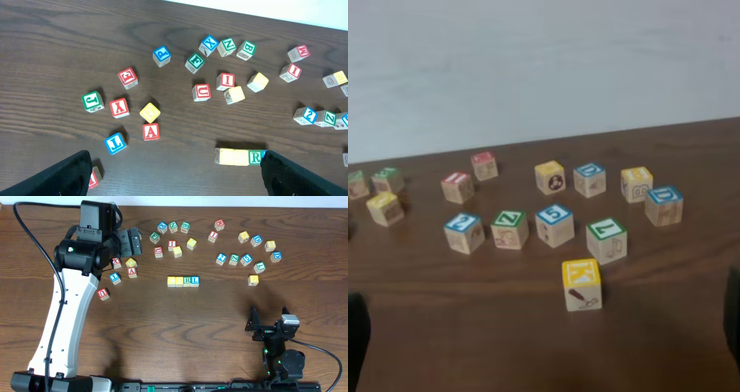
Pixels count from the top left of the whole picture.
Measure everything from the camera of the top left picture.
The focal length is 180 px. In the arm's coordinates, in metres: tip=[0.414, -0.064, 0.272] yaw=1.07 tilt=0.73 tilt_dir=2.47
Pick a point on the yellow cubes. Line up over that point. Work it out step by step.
Yellow cubes: at (233, 156)
Where the gripper would land: (153, 149)
Offset right in the image: about 0.156 m
Offset up in the image: about -0.012 m
Image right, in the arm's axes = (cos(yaw), sin(yaw)) = (cos(1.07), sin(1.07)) = (0.480, 0.877)
Image up, in the arm's axes = (-sin(yaw), cos(yaw)) = (-0.877, 0.480)
Move = offset right * image right + offset up * image up = 0.156 * (0.480, 0.877) + (-0.012) * (-0.877, 0.480) = (0.085, 0.131) m
New position = tip + move = (0.414, -0.064) + (0.085, 0.131) = (0.499, 0.067) m
Length of the move = sqrt(0.085^2 + 0.131^2) = 0.156 m
Lined up to begin with (within 0.02 m)? 0.156 >= 0.02, so no
